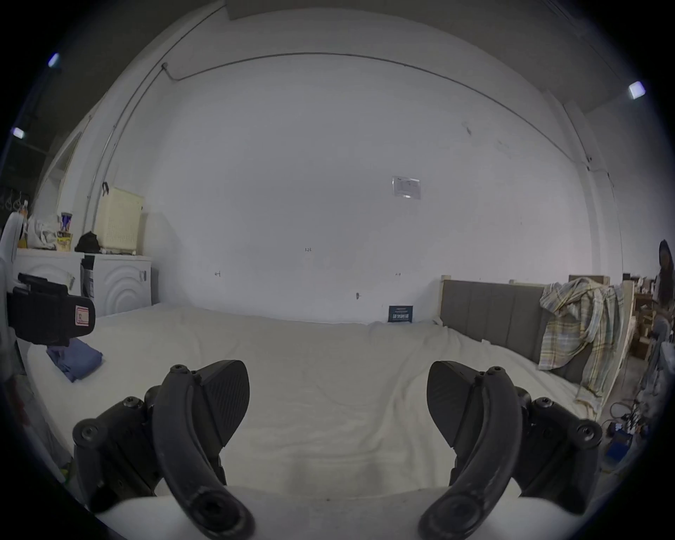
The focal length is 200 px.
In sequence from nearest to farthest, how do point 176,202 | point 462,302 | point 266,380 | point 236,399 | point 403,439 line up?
point 236,399 → point 403,439 → point 266,380 → point 462,302 → point 176,202

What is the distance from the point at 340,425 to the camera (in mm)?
346

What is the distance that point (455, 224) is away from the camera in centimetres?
134.5

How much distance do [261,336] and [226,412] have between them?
85.6 cm

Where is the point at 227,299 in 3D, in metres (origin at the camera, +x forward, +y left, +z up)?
(1.256, 0.769, -0.207)

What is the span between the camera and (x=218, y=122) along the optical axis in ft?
4.114

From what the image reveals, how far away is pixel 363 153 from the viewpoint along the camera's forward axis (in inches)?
51.85

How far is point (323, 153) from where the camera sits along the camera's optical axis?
1302mm

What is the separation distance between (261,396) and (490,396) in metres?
0.521

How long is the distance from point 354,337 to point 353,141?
135.6cm

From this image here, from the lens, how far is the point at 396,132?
1.333 metres

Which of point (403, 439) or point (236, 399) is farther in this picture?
point (403, 439)

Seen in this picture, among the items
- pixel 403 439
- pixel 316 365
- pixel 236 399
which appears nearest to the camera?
pixel 236 399

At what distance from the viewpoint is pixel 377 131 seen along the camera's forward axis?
1.324 metres

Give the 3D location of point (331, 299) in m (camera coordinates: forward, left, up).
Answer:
(1.291, 0.038, -0.191)

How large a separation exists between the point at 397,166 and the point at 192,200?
161.4 cm

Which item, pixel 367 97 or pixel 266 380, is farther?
pixel 367 97

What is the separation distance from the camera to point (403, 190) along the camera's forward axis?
1.328 meters

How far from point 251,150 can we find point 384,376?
1.655 meters

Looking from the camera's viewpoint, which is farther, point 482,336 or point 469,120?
point 469,120

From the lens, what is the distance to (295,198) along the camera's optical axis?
129.0cm

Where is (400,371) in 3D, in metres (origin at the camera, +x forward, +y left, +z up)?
(0.581, -0.209, -0.332)

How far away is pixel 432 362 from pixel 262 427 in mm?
585
